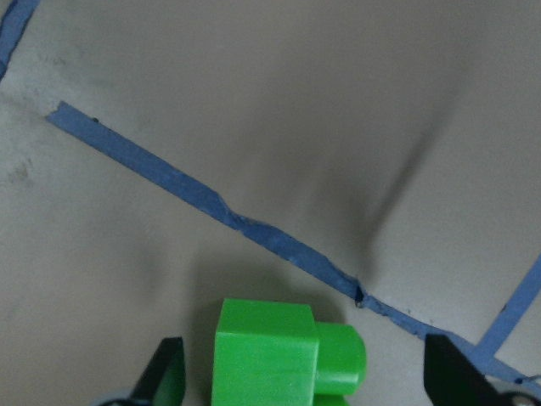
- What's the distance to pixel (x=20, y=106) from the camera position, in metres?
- Maybe 0.158 m.
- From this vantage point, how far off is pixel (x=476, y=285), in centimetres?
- Roughly 17.2 cm from the viewpoint.
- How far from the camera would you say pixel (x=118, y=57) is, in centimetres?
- Roughly 15.5 cm from the viewpoint.
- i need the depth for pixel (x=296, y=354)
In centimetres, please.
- Its depth is about 14.0 cm.
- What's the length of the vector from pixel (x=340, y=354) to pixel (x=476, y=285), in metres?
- They're about 0.070 m apart.
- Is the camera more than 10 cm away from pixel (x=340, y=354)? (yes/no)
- yes
